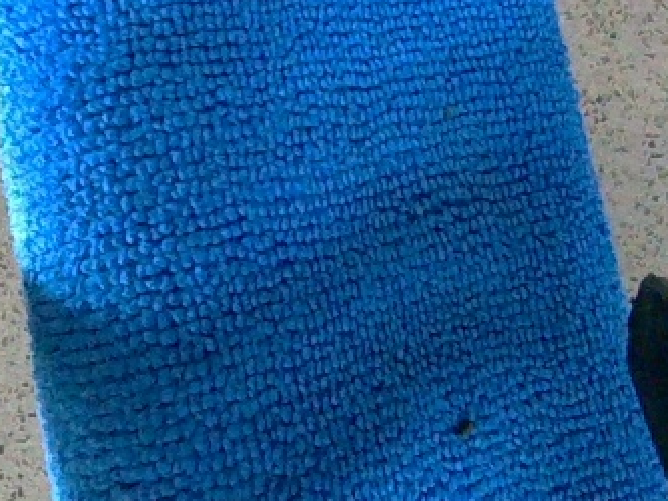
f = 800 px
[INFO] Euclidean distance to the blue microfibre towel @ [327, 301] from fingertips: 0.006 meters
